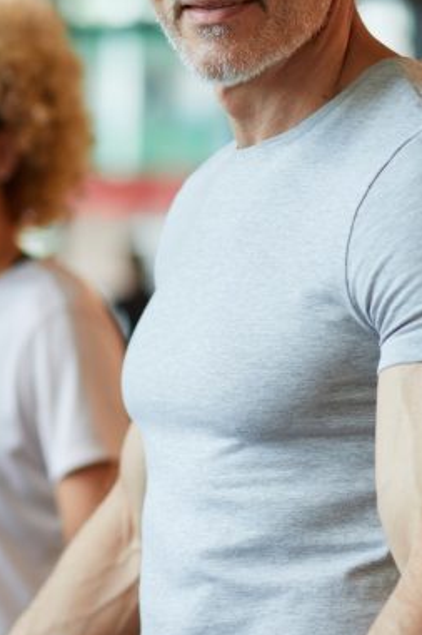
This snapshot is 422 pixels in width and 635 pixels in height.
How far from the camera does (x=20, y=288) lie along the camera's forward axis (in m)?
2.51

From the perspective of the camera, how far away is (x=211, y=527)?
1.50 m

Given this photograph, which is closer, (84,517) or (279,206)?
(279,206)

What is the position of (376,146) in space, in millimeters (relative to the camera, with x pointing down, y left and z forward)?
(-113, -109, 1454)

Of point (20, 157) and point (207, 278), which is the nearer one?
point (207, 278)

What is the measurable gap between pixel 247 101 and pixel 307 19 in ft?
0.28

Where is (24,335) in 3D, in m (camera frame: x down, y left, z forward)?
(0.02, 0.21, 2.44)

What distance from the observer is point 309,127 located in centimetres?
154

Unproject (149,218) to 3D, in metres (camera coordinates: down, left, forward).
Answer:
(-0.62, 0.39, 13.68)

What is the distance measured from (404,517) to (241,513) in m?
0.14

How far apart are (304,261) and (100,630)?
0.51m

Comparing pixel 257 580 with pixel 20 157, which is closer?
pixel 257 580

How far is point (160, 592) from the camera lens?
5.12 ft

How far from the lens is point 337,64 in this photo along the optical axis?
5.16ft

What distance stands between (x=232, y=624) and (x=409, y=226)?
31cm

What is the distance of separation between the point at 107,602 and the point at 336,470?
447 millimetres

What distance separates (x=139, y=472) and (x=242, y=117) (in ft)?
1.12

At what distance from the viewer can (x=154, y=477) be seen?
1574 mm

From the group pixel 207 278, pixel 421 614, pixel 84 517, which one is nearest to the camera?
pixel 421 614

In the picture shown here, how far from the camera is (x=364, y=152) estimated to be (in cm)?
146

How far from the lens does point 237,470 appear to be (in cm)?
148

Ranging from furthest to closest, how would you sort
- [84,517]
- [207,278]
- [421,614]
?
[84,517], [207,278], [421,614]

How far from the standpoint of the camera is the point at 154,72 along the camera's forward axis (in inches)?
532
